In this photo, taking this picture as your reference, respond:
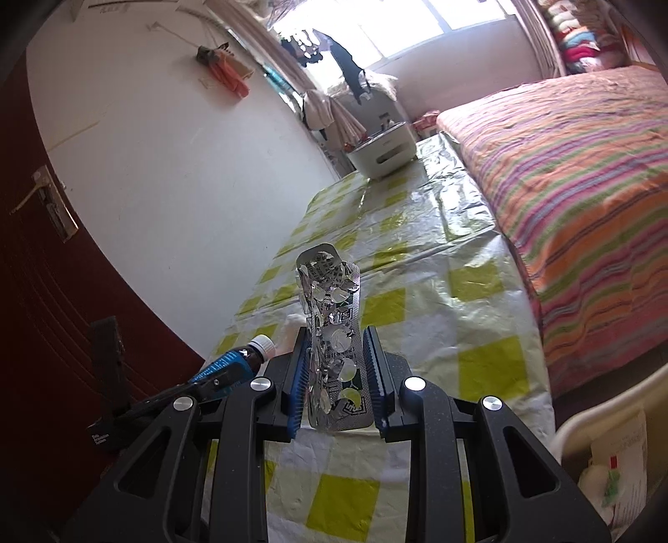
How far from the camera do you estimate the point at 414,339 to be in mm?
240

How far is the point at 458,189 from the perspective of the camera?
41.8cm

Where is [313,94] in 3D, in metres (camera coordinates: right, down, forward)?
(-0.153, -1.240, 1.457)

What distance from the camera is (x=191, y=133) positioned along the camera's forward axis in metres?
0.78

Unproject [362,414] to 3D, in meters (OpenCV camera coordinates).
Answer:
(0.012, 0.063, 0.102)

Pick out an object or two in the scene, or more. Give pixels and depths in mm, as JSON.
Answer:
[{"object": "used silver blister pack", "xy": [332, 334], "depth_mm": 124}]

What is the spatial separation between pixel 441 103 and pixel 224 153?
2175mm

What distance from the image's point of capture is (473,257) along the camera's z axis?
10.71 inches

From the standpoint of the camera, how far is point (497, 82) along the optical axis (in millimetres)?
1602

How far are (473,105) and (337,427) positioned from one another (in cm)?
138.6

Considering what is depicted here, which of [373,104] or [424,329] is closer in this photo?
[424,329]

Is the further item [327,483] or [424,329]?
[424,329]

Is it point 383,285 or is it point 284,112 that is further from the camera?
point 284,112

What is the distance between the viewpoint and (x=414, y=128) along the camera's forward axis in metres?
1.97

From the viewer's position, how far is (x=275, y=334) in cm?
40.1

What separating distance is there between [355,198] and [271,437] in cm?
72.0

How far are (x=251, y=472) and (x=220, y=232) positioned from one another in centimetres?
89.2

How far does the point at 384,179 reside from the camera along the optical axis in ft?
2.36
